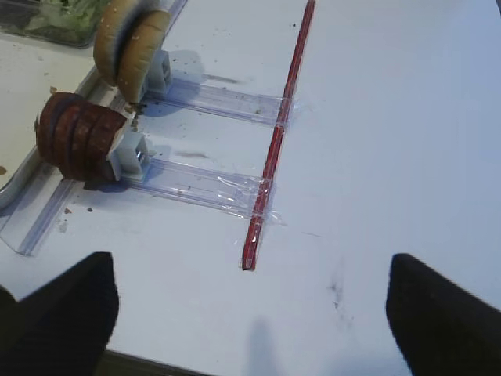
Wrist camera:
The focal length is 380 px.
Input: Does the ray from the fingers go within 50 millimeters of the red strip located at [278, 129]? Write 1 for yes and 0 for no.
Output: 1
